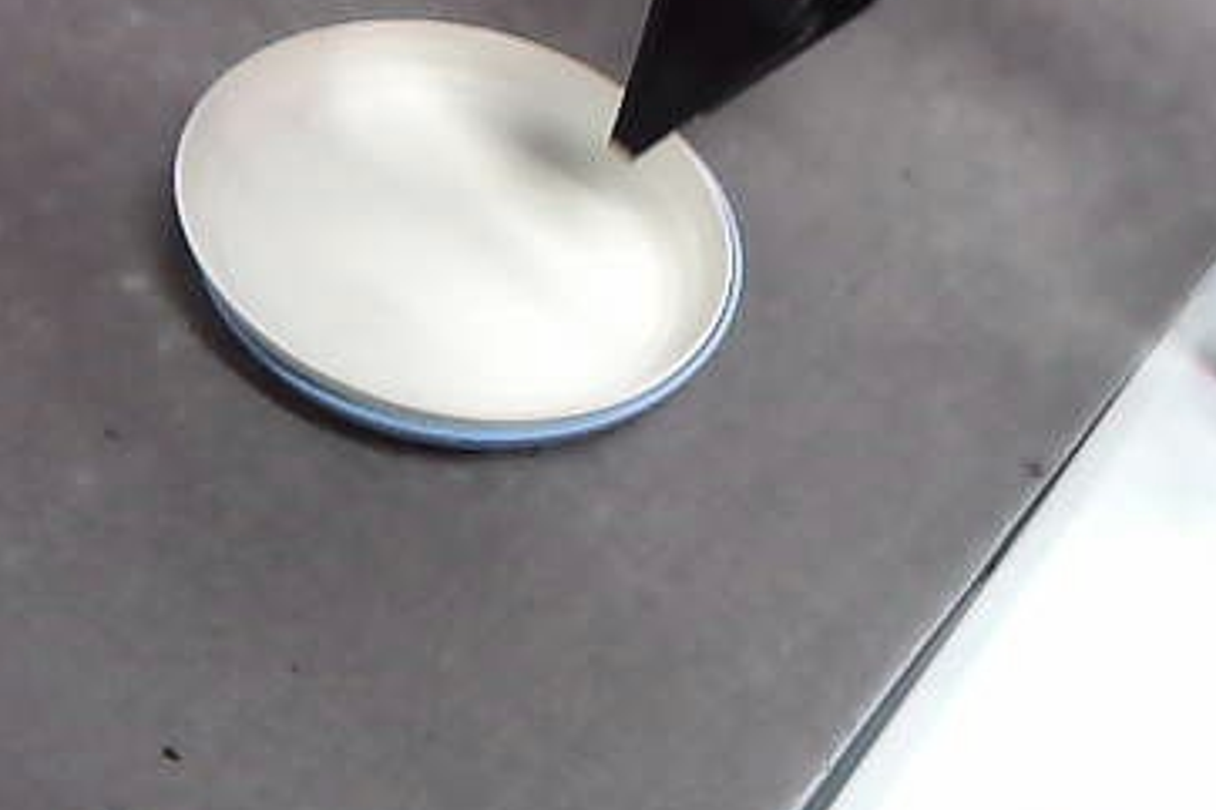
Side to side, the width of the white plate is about 0.204 m.
